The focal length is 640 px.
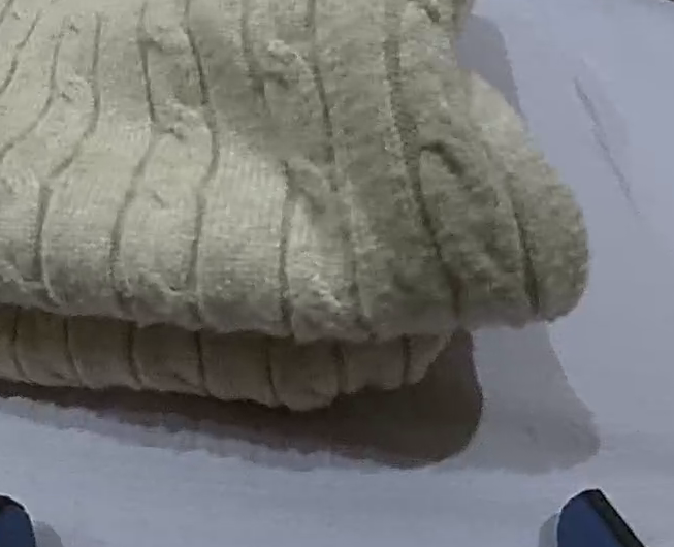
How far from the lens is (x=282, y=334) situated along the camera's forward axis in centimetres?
10.1

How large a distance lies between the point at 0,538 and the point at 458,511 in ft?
0.27

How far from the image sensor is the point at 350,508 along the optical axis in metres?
0.11

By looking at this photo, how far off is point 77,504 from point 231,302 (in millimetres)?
51

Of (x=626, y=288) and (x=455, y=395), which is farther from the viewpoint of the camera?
(x=626, y=288)

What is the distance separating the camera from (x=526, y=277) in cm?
9.0

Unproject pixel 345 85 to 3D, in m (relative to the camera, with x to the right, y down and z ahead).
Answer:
(0.001, -0.027, 0.089)

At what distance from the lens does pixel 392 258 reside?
90 millimetres

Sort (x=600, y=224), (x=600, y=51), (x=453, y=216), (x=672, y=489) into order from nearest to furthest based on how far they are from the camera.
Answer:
(x=453, y=216)
(x=672, y=489)
(x=600, y=224)
(x=600, y=51)

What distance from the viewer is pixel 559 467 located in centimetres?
11.8

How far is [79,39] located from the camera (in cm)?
12.4

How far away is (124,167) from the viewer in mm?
106

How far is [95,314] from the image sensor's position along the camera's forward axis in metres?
0.11

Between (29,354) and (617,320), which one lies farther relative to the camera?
(617,320)

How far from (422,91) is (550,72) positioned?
160 mm

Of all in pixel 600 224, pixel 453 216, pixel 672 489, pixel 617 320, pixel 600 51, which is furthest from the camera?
pixel 600 51

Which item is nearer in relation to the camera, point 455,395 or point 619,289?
point 455,395

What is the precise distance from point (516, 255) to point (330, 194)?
1.11 inches

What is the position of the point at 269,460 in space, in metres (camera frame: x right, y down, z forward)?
(-0.013, 0.036, 0.118)

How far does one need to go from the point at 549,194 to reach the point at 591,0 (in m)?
0.25

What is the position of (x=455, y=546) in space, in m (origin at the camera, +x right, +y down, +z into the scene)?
(0.022, 0.049, 0.106)

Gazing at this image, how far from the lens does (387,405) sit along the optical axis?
12.8 centimetres

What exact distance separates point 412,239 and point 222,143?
1.50 inches
